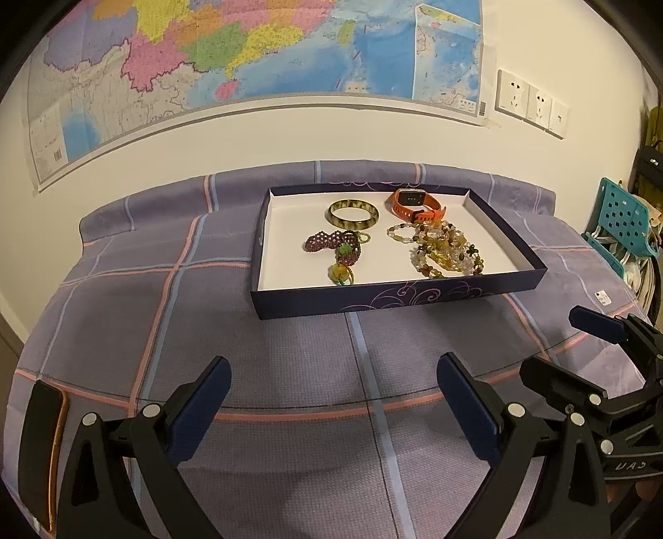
[request] Measure how far the checked cloth located at (290, 435) and the yellow pendant located at (338, 272) are from each other. Answer in meters. Digits only.
[reply] 0.141
[request] Tell me how far into the scene the yellow pendant located at (338, 272) sits, measured from the camera. Answer in meters. Digits only.
[reply] 0.224
[request] Please identify which of the checked cloth located at (290, 435) and the shallow dark tray located at (398, 297) is nearest the camera.
[reply] checked cloth
[request] Camera-to-spot at pixel (179, 198) range? Answer in meters. Digits only.
[reply] 0.336
[request] Please tell me the depth of the spot at pixel (260, 156) as seen from the camera. Answer in meters. Digits only.
[reply] 0.348
[request] I'd like to know the distance between the spot at pixel (367, 117) and the shallow dark tray located at (398, 297). Answer in meters. Digits only.
[reply] 0.298
[request] From the spot at pixel (205, 401), how far is the spot at pixel (244, 365)? Answer in meters. Digits only.
[reply] 0.086
[request] Find the distance between the spot at pixel (287, 462) and the camera. Answer in meters. Digits only.
[reply] 0.120
